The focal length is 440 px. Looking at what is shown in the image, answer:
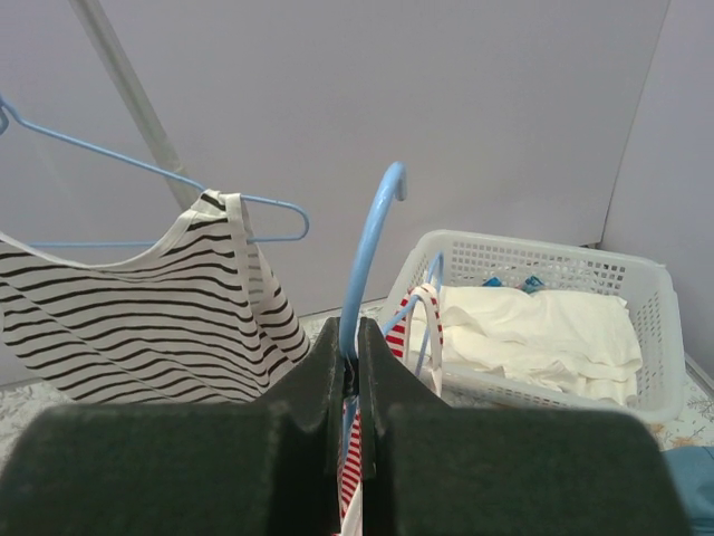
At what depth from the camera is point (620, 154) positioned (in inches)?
27.12

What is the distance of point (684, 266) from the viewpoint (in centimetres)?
61.9

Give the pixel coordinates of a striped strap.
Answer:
(432,317)

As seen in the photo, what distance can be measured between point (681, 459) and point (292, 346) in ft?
1.277

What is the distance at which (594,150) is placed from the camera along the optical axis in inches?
26.74

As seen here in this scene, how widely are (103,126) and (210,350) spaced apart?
315mm

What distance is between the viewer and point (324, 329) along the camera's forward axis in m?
0.129

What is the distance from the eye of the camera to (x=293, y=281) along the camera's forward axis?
74.1cm

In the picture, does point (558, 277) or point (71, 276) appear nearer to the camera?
point (71, 276)

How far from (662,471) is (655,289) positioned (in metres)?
0.660

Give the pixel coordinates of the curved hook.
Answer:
(372, 229)

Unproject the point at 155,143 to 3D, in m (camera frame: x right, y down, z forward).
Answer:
(-0.191, -0.122, 0.411)

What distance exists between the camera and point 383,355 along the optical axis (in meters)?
0.107

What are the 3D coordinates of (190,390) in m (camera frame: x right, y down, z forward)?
(-0.196, 0.137, 0.511)

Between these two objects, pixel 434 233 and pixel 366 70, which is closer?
pixel 366 70

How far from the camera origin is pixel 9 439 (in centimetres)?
65.4

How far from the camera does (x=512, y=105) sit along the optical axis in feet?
2.016

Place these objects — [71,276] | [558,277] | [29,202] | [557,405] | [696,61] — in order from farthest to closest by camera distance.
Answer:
[558,277]
[29,202]
[696,61]
[557,405]
[71,276]

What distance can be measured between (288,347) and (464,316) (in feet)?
0.891
